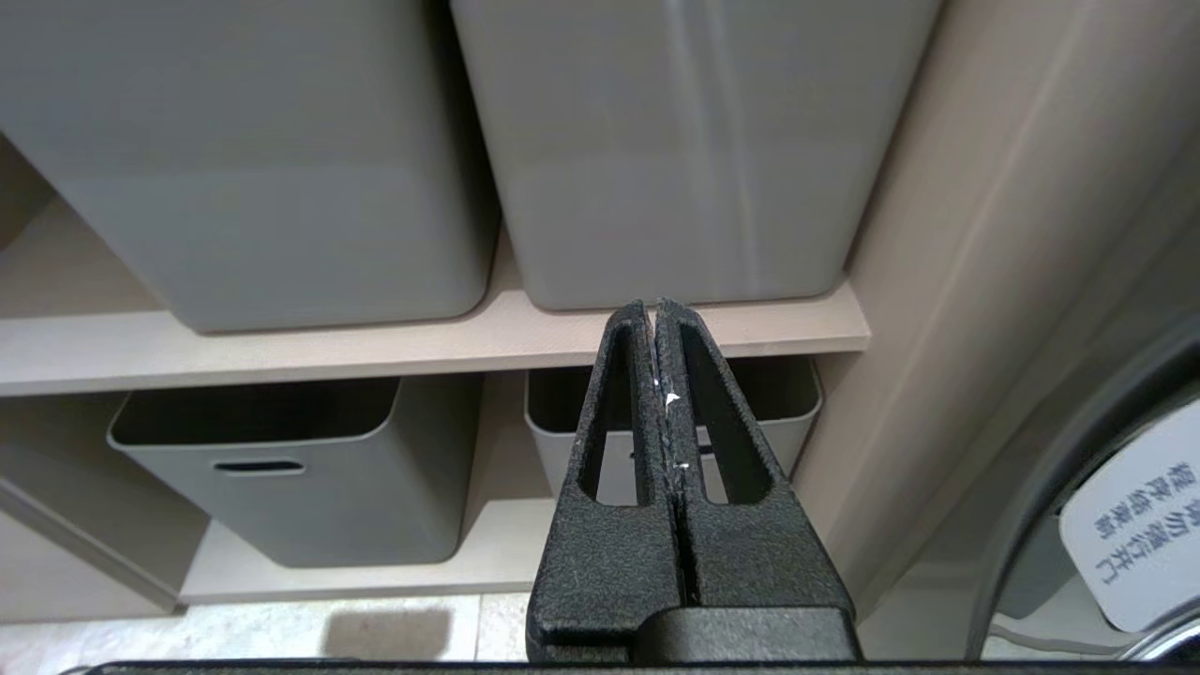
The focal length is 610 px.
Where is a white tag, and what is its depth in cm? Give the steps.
Pixel: (1131, 514)
Opposite edges: (1129, 443), (1129, 631)
Size in the image = 631 - 443 = 188 px
Physical size: about 5.9 cm
Depth = focal length * physical size / size in the image = 610 * 5.9 / 188 = 19.1 cm
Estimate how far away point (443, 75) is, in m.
0.32
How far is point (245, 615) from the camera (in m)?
0.73
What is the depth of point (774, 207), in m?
0.37
